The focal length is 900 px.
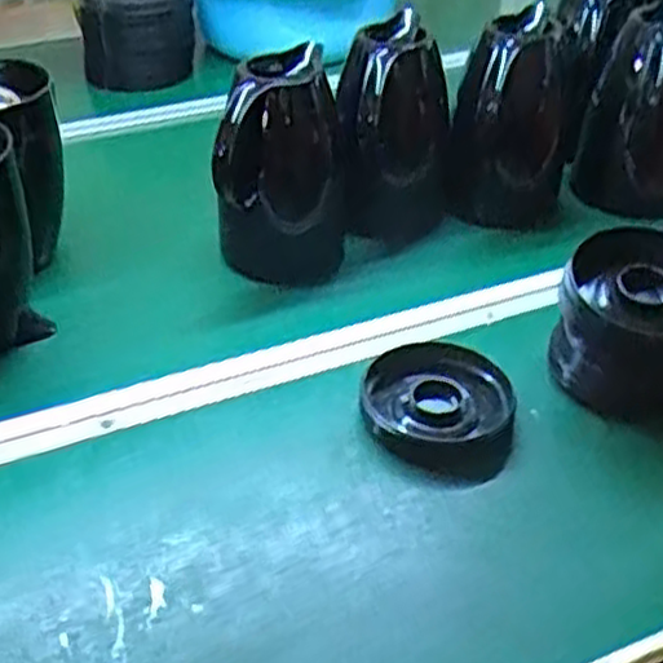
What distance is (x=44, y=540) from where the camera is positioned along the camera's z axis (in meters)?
0.634

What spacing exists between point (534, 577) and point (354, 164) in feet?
1.600

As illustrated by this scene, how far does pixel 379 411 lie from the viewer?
754 millimetres

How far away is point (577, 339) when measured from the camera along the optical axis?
2.585 feet

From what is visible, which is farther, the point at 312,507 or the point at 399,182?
the point at 399,182

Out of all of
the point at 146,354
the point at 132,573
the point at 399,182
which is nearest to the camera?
the point at 132,573

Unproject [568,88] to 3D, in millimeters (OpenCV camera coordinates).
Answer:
(257, -265, 993)

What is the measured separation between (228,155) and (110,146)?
0.355 m

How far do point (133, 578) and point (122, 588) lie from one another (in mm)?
10

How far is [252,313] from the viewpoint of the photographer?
0.877m

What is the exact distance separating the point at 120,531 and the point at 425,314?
1.182 ft

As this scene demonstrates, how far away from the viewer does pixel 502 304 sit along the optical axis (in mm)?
866

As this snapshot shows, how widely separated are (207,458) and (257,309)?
0.693ft

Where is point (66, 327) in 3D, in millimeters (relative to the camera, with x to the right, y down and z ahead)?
(-249, -4, 835)

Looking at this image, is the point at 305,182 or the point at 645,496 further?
the point at 305,182

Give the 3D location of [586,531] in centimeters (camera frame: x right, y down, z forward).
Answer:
(18.0, 14.2, 64.6)

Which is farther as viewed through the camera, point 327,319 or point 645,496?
point 327,319

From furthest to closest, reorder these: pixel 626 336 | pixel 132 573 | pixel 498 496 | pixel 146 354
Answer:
1. pixel 146 354
2. pixel 626 336
3. pixel 498 496
4. pixel 132 573

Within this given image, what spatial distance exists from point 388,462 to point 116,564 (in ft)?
0.738

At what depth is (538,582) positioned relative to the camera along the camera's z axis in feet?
2.010

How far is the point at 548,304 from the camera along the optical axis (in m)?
0.857

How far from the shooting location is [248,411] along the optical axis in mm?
753

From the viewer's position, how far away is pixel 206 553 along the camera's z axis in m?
0.625
